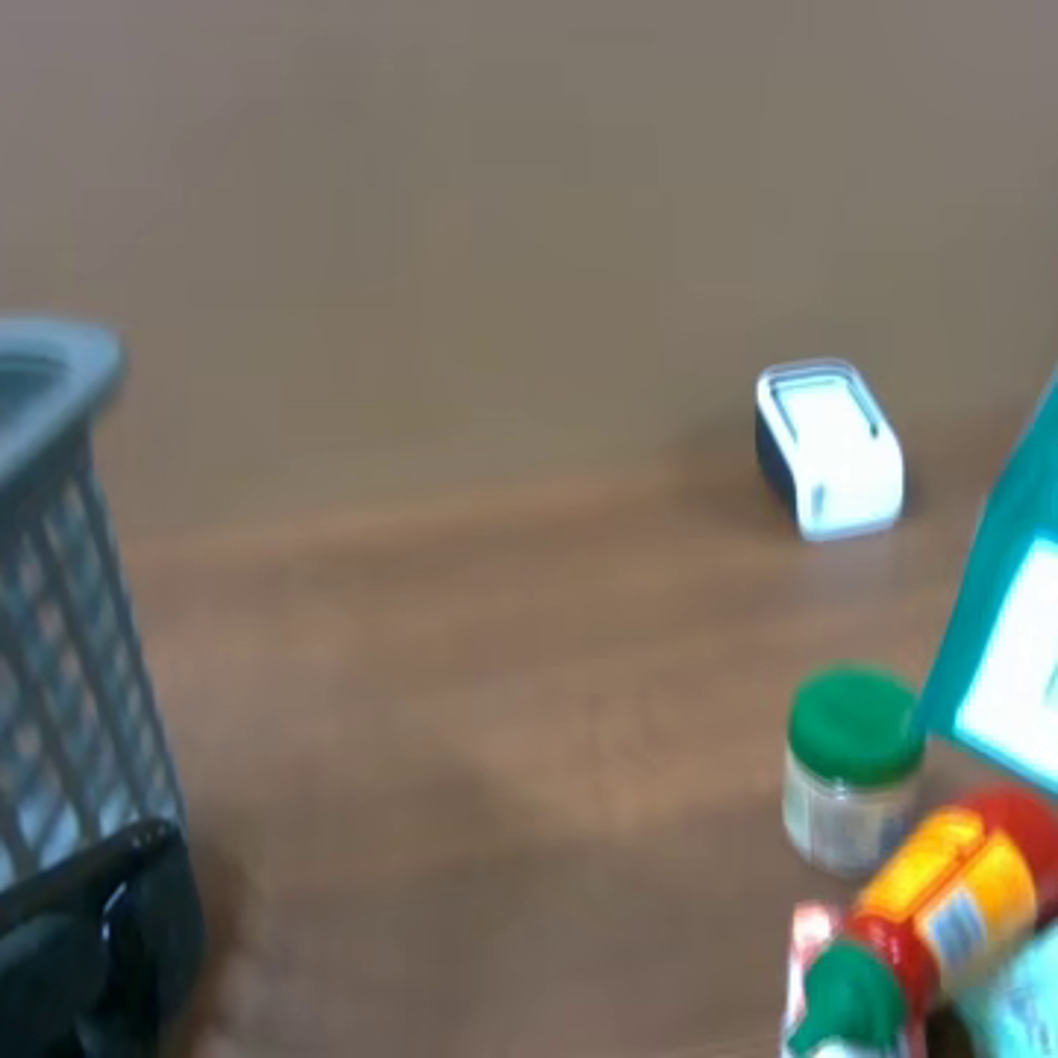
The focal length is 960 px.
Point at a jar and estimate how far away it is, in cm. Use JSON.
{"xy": [856, 745], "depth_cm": 44.4}
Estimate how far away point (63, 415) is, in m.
0.312
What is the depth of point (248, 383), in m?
0.736
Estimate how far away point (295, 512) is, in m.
0.802
